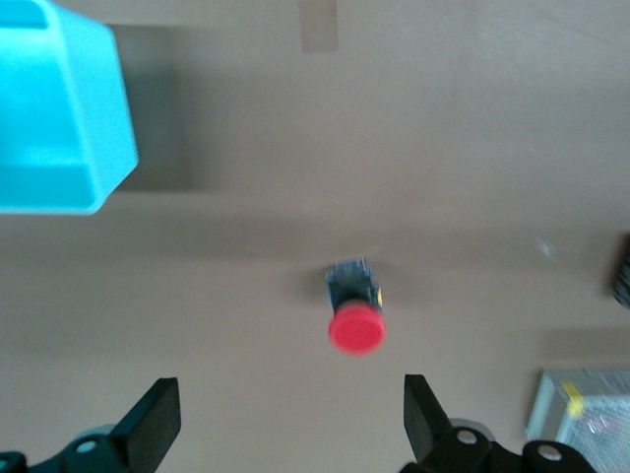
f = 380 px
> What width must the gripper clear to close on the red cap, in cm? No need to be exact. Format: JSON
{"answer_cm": 4}
